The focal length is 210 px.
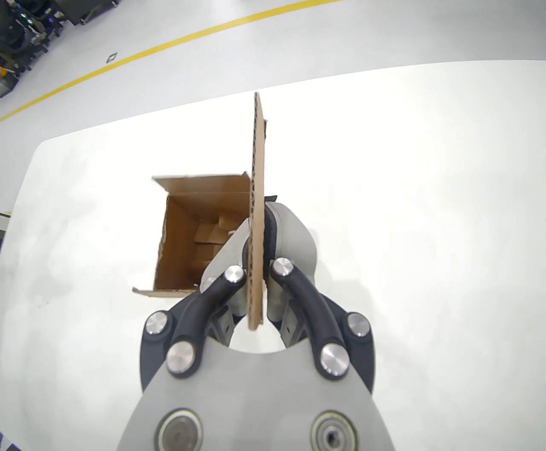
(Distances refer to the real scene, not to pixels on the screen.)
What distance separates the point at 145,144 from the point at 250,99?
19.6 cm

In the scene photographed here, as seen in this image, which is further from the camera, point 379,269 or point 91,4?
point 91,4

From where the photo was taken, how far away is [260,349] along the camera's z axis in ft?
0.689

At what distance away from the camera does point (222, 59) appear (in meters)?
1.321

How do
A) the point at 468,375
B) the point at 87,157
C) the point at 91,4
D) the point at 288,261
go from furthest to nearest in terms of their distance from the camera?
1. the point at 91,4
2. the point at 87,157
3. the point at 468,375
4. the point at 288,261

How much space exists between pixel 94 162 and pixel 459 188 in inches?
22.05

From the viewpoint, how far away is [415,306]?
182 millimetres

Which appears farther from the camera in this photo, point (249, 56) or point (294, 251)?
point (249, 56)

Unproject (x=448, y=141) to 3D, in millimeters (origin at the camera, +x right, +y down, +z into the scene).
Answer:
(206, -81, 214)

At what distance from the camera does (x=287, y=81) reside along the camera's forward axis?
3.673 feet

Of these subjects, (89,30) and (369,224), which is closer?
(369,224)

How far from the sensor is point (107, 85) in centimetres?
162.2

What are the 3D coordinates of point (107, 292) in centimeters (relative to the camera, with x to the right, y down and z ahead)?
(-22.7, 11.4, 28.4)

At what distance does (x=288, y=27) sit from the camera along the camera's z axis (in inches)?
49.39

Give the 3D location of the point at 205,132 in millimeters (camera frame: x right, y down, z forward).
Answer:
(-93, -127, 316)

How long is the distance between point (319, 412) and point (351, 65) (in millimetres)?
1374

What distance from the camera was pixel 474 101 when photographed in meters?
0.216

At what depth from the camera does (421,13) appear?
1029 millimetres

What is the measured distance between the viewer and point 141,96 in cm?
143.3

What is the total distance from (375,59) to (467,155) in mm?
1155

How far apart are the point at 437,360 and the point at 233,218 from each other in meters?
0.234

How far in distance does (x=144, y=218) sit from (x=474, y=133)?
0.437 metres

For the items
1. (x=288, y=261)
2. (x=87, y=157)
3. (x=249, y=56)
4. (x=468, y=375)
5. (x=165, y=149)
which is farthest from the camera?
(x=249, y=56)
